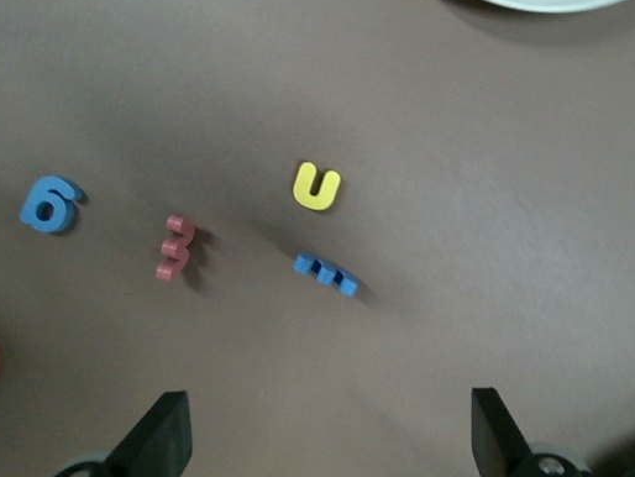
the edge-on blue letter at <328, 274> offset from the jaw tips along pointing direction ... 9.8 centimetres.
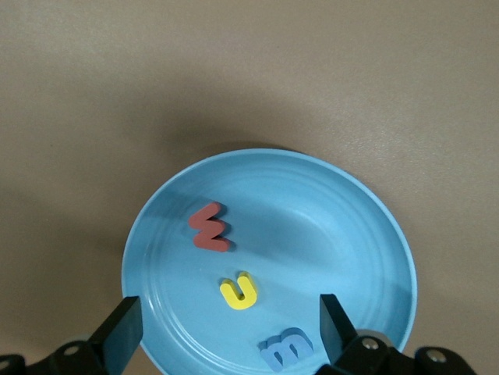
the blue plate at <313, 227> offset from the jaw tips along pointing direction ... 4.8 centimetres.
